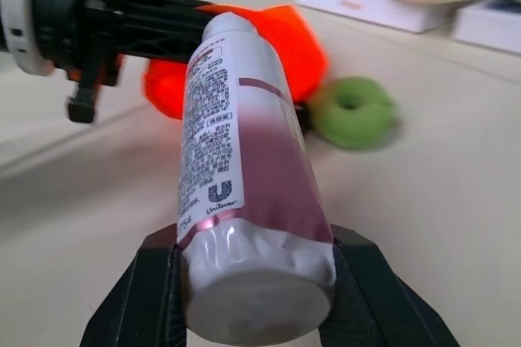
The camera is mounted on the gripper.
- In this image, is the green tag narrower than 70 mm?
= Yes
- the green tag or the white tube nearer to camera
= white tube
